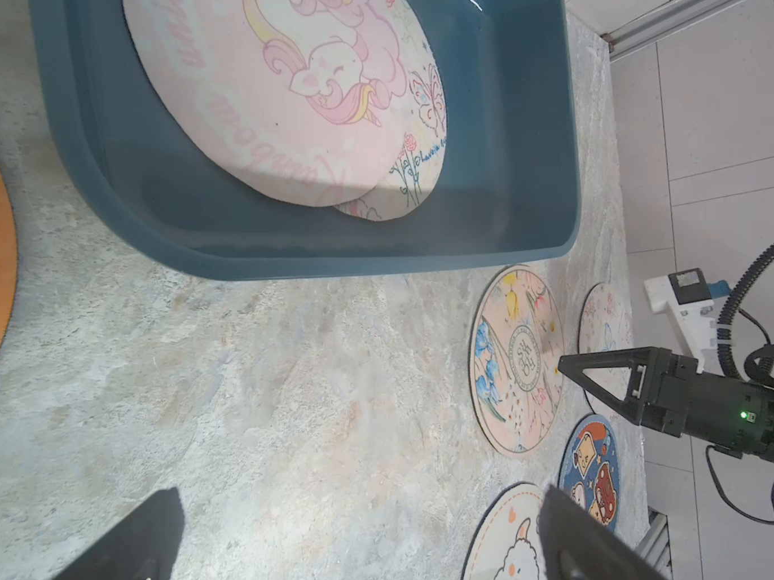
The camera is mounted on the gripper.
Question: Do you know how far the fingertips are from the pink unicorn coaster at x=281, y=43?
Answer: roughly 21.5 cm

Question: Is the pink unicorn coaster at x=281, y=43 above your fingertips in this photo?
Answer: yes

